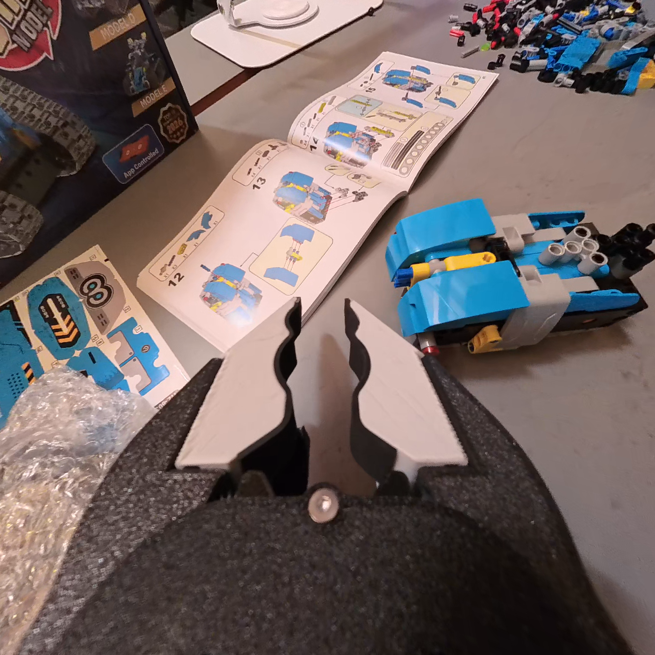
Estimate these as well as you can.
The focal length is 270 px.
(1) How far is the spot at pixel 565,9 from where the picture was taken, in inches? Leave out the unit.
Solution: 12
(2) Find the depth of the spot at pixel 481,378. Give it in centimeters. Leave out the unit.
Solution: 16
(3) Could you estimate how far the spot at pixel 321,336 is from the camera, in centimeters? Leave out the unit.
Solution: 18
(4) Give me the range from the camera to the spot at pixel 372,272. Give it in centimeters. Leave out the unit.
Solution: 19
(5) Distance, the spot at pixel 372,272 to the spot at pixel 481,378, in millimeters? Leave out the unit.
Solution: 97
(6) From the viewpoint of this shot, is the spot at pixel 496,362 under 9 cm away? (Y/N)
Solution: N
